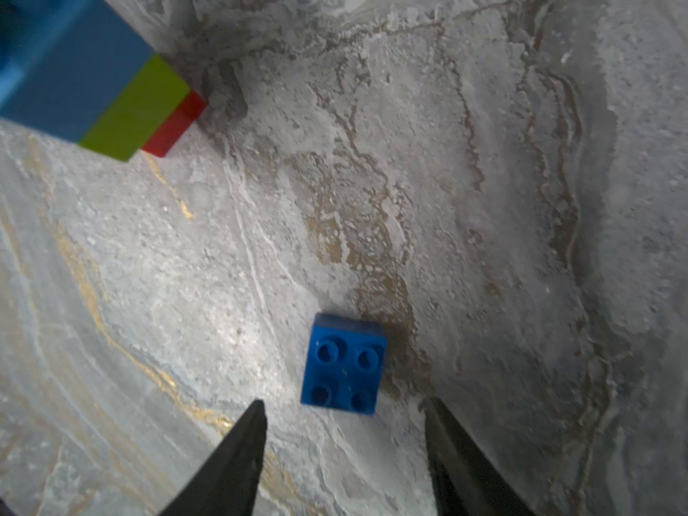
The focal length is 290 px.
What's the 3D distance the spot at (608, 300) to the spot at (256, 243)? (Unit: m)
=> About 0.177 metres apart.
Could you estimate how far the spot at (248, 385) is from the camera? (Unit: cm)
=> 14.1 centimetres from the camera.
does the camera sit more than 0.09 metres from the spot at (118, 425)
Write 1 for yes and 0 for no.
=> 1
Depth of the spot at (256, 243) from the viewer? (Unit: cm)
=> Its depth is about 13.6 centimetres.
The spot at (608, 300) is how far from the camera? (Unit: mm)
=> Roughly 144 millimetres.
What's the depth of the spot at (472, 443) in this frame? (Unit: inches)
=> 2.9 inches, roughly.
